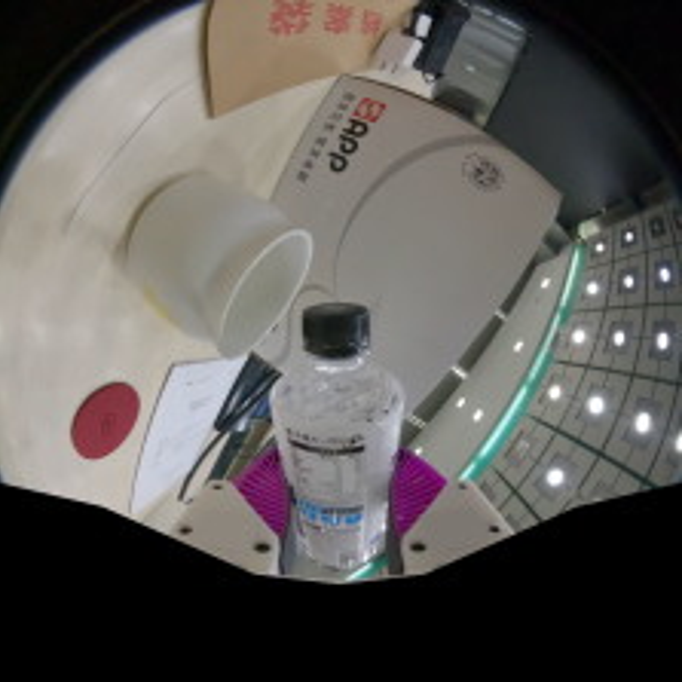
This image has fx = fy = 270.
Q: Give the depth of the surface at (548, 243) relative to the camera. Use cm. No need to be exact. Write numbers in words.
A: Three hundred twenty-one centimetres
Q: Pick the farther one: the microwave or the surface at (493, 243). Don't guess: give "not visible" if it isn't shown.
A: not visible
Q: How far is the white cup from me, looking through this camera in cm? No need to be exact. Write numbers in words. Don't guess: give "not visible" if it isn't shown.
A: Ten centimetres
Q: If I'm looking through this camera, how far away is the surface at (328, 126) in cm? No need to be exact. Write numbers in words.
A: Seventeen centimetres
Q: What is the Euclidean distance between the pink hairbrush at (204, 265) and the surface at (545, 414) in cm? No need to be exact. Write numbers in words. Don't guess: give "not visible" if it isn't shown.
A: not visible
